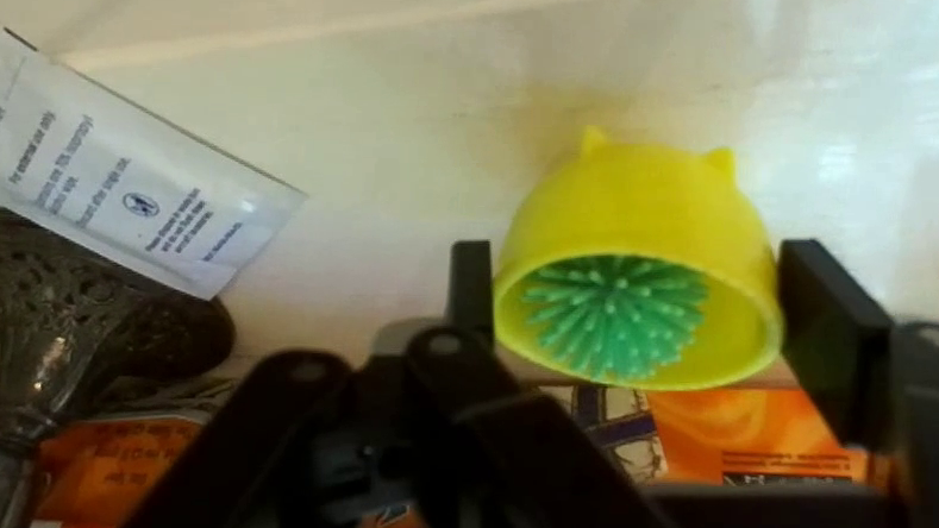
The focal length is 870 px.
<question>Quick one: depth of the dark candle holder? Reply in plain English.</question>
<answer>The distance between the lens and the dark candle holder is 238 millimeters.</answer>
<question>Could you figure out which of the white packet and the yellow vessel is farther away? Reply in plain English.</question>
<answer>Comparing how far the white packet and the yellow vessel are from the camera, the farther is the white packet.</answer>
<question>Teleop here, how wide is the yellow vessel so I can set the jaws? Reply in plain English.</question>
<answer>The yellow vessel measures 47 millimeters across.</answer>
